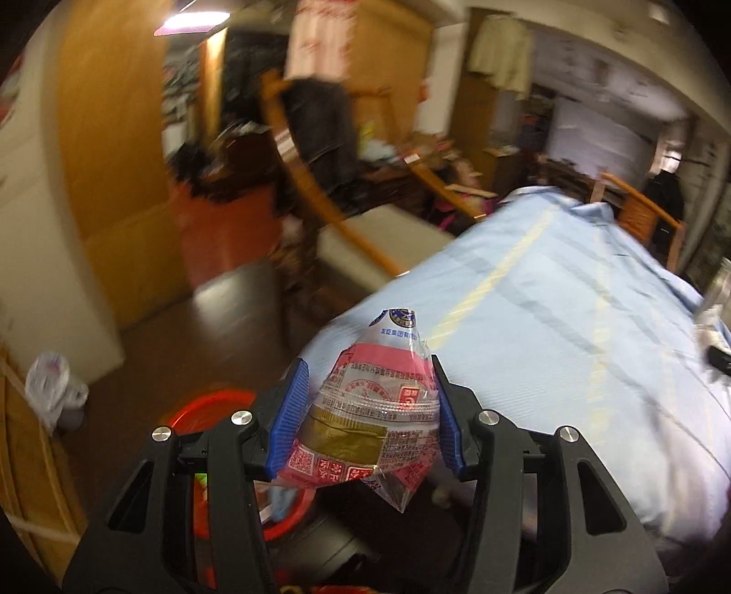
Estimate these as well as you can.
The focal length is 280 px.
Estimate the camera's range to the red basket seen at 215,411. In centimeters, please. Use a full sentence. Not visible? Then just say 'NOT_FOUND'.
The camera is separated from the red basket seen at 215,411 by 33.6 centimeters.
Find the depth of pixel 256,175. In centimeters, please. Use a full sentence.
The z-distance from the camera to pixel 256,175 is 296.7 centimeters.
